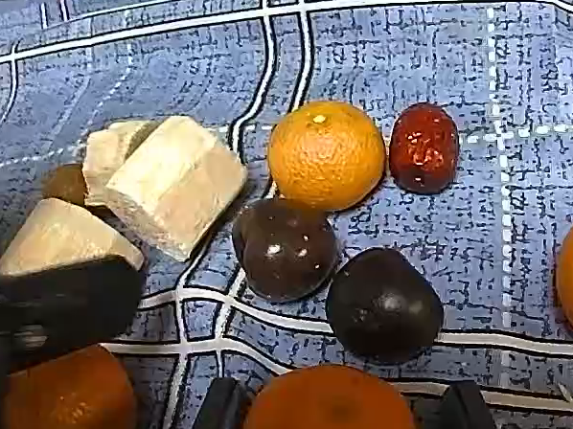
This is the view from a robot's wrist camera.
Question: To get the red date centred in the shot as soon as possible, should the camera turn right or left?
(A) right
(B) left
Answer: A

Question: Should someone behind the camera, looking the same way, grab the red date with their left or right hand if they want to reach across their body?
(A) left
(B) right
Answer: A

